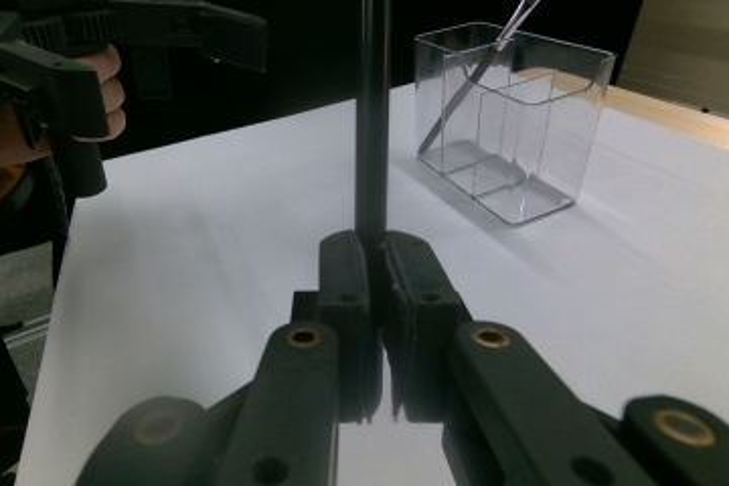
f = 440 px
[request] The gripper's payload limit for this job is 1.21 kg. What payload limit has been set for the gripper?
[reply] The payload limit is 1.21 kg.
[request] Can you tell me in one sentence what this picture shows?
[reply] A black gripper holds a dark upright rod over a white table, with a clear divided container behind it and a hand holding another black device at the left.
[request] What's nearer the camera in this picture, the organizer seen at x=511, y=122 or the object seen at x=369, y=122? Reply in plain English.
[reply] The organizer seen at x=511, y=122 and the object seen at x=369, y=122 differ in depth, and the closer of them is the object seen at x=369, y=122.
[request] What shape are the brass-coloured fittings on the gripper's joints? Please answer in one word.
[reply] Round
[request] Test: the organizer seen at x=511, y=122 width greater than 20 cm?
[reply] nope
